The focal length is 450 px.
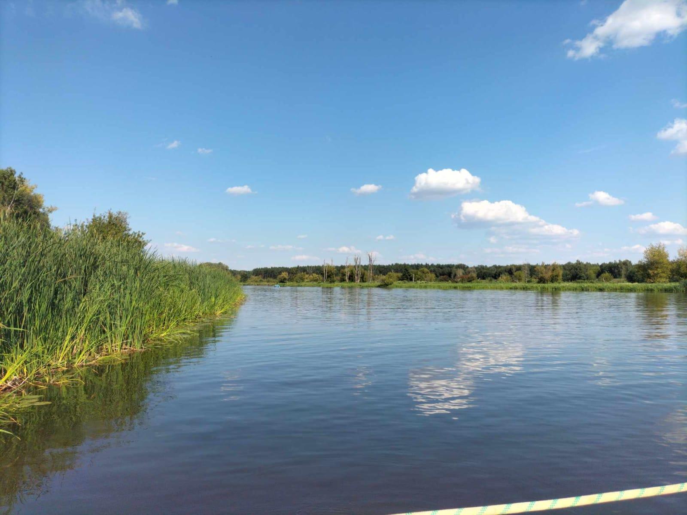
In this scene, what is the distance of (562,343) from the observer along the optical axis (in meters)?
17.3

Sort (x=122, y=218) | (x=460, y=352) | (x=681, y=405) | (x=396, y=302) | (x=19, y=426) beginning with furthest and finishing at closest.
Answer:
(x=396, y=302) > (x=122, y=218) > (x=460, y=352) > (x=681, y=405) > (x=19, y=426)

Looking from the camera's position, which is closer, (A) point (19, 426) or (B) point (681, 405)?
(A) point (19, 426)

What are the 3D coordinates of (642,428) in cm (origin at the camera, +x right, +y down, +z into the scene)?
(498, 285, 757)

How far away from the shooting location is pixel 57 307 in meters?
10.9

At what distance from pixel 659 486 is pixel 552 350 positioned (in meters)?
11.3

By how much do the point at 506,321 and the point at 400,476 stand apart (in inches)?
877

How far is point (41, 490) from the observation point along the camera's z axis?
5312mm

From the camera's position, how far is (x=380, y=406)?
8.88 metres

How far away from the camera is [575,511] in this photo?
16.1 ft

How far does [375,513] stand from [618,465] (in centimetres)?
355

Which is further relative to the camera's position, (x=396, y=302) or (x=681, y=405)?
(x=396, y=302)

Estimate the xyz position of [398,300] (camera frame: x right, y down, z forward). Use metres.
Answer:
(5.98, 4.63, 49.19)

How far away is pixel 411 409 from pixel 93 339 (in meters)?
9.09

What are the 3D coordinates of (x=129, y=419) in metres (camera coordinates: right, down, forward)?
(-3.82, 2.89, 8.11)

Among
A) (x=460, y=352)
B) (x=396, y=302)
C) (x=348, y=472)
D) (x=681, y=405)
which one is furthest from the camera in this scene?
(x=396, y=302)

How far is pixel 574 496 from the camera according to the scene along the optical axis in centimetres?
518

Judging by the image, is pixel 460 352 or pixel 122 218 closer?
pixel 460 352

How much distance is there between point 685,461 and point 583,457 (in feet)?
4.36

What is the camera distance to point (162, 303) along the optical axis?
1825cm

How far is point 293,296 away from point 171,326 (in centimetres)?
4004

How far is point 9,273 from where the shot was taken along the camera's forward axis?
9.05 meters

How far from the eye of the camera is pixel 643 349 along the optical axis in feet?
51.6
